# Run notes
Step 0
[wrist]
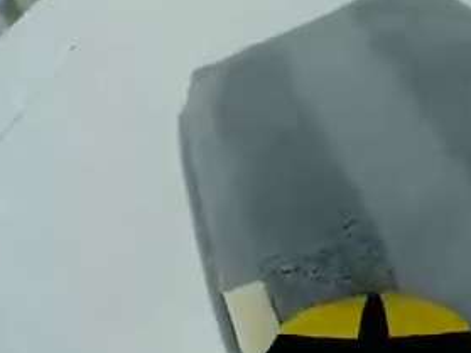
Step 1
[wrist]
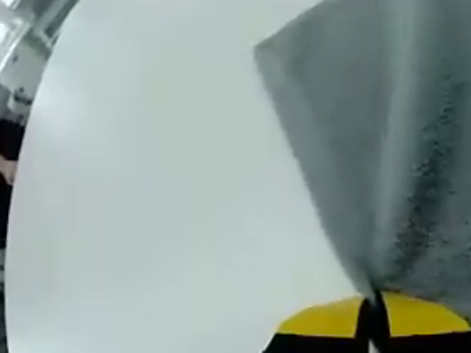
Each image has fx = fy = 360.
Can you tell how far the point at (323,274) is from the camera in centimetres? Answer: 14.2 centimetres
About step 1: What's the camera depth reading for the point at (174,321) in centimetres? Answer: 18.9 centimetres
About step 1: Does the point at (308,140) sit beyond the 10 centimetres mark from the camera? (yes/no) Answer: yes
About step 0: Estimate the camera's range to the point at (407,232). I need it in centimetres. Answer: 12.1 centimetres
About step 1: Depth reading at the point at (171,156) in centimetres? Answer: 24.4 centimetres
